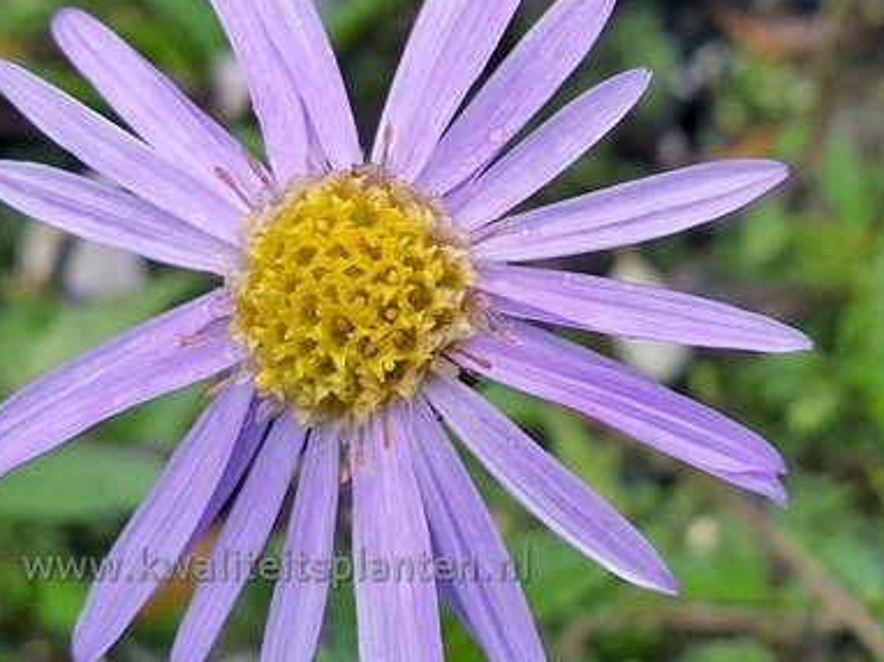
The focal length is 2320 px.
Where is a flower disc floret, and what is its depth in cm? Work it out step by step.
Pixel: (350, 292)
Opposite edges: (290, 406), (408, 188)
Apparent size = √((408 - 290)² + (406 - 188)²) = 248 px
Physical size ≈ 1.3 cm
Distance = focal length × physical size / apparent size = 2320 × 1.3 / 248 = 12.2 cm
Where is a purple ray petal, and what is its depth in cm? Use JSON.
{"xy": [399, 600], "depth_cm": 12.1}
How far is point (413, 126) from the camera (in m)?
0.125
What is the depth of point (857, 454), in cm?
19.3
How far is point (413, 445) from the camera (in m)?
0.125
